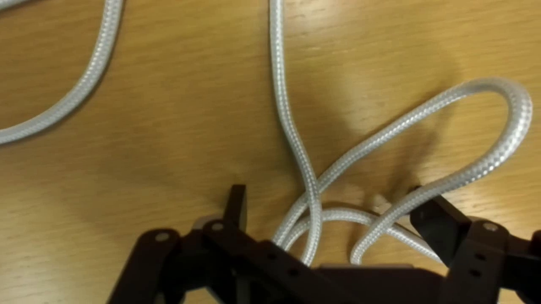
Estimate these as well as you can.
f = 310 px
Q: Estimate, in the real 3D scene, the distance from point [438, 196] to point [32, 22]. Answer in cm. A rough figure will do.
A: The distance is about 20 cm.
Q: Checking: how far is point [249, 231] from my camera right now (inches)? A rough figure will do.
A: Looks like 7 in.
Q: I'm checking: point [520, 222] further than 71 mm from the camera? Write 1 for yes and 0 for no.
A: 1
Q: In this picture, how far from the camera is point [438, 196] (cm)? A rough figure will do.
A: I'd estimate 14 cm.
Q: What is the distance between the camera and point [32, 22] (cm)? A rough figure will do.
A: Looks like 14 cm.
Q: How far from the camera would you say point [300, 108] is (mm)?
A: I'd say 150 mm.
